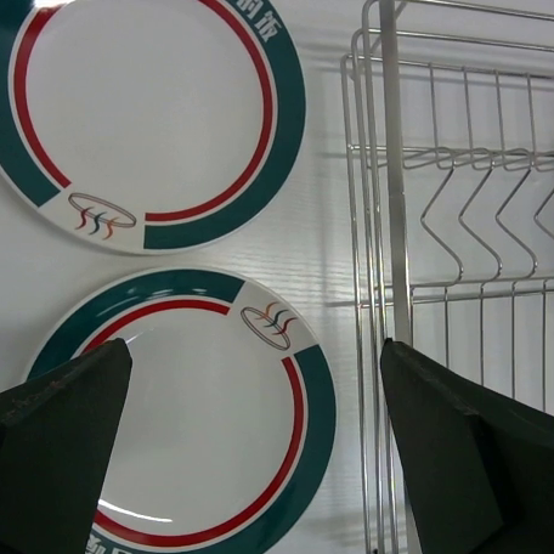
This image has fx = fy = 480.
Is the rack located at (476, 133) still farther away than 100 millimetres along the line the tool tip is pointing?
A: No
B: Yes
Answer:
B
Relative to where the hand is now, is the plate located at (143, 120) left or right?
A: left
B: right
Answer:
A
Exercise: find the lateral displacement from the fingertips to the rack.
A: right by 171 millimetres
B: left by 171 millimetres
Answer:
A
